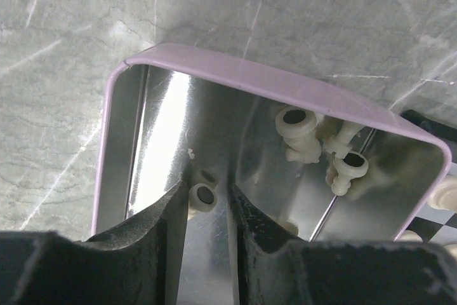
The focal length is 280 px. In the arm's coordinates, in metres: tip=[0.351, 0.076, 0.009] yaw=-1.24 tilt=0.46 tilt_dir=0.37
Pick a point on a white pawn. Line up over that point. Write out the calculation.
White pawn: pixel (447, 198)
Where the gripper would land: (207, 185)
Gap right in the picture: about 0.113 m
Gap up in the picture: about 0.009 m (measured parallel to the ground, though from here the point appears below the landing spot)
Picture right, in the arm's axes = (cos(yaw), sin(yaw)) = (cos(-1.24), sin(-1.24)) = (0.325, -0.946)
Picture up, in the arm's axes = (-sin(yaw), cos(yaw)) = (0.946, 0.325)
Move = gap right * picture right + gap up * picture up = 0.113 * (0.325, -0.946) + 0.009 * (0.946, 0.325) = (0.045, -0.104) m
Goal = tip + move = (0.351, 0.076) + (0.045, -0.104) = (0.396, -0.028) m
Distance to move = sqrt(0.045^2 + (-0.104)^2) = 0.113 m
Lined up before the move (within 0.02 m)? 0.113 >= 0.02, so no
